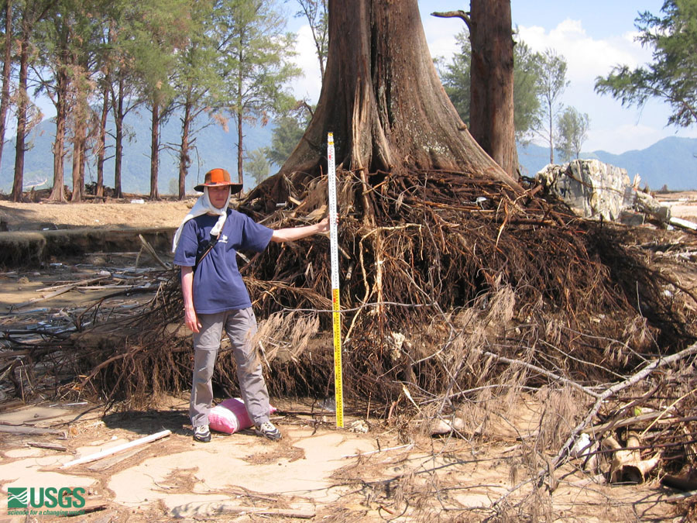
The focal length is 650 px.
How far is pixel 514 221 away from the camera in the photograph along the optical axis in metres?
6.25

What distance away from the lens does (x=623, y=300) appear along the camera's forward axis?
6.05 m

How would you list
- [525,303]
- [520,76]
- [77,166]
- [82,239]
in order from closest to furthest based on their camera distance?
[525,303], [82,239], [77,166], [520,76]

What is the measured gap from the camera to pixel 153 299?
5.96 m

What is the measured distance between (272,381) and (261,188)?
8.28ft

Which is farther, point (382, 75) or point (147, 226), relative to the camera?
point (147, 226)

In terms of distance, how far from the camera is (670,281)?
6121 mm

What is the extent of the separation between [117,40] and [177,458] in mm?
29235

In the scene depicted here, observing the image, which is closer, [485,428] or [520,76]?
[485,428]

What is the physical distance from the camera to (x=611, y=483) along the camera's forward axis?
367cm

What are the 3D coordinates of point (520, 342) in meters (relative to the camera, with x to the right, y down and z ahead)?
(1.30, 0.61, 4.91)

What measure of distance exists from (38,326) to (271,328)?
13.4 ft

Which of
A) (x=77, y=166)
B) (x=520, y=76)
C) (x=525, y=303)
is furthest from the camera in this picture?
(x=520, y=76)

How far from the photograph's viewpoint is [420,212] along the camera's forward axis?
5832mm

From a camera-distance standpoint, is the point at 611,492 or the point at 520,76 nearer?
the point at 611,492

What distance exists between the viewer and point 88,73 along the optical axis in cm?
2862

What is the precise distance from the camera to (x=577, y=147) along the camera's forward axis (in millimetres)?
71438

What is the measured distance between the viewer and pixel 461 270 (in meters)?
5.72

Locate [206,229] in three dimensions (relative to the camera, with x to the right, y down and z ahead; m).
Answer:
(-0.96, -0.21, 4.37)

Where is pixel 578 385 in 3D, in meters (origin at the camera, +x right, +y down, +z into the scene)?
(1.30, 0.70, 3.66)

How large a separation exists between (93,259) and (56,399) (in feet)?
28.3

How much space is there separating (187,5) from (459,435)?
33.1 m

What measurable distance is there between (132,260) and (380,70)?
863 cm
